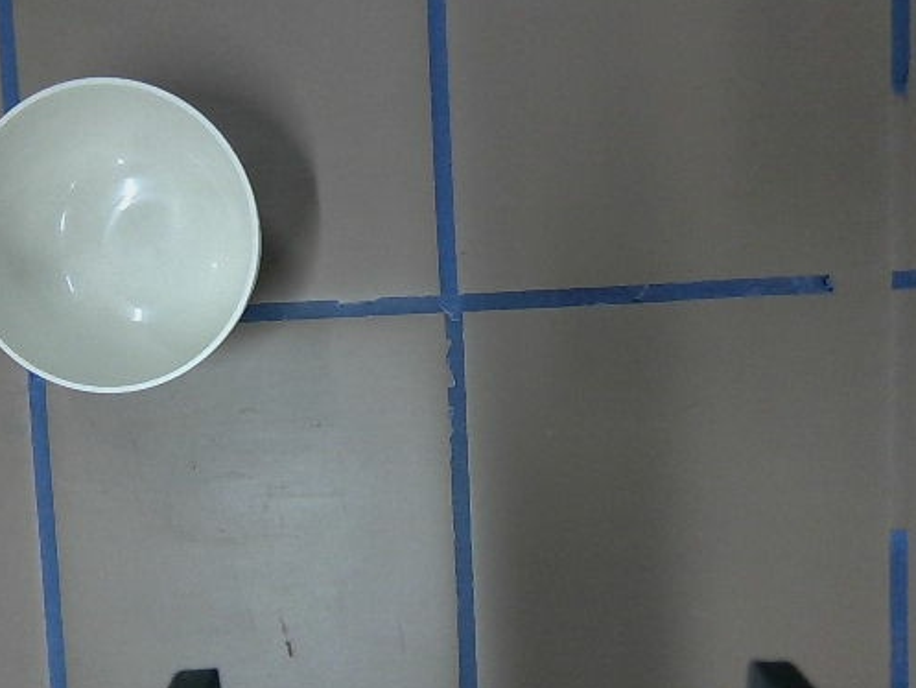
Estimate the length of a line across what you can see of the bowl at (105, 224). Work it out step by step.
Real size ≈ 15.3 cm
Edge pixels: (106, 78), (106, 391)
Size in pixels = 391 − 78 = 313 px
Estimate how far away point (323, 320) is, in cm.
47.6
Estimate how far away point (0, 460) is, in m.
0.49
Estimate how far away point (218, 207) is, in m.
0.47
